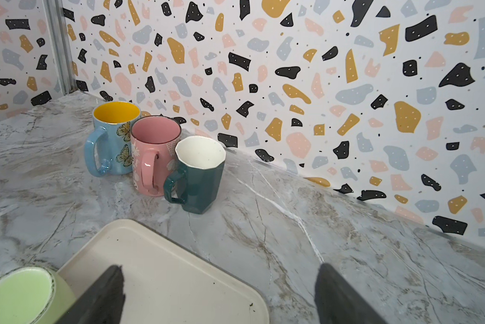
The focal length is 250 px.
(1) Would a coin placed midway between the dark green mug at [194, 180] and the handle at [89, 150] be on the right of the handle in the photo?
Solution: yes
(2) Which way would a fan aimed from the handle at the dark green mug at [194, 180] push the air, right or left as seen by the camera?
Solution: right
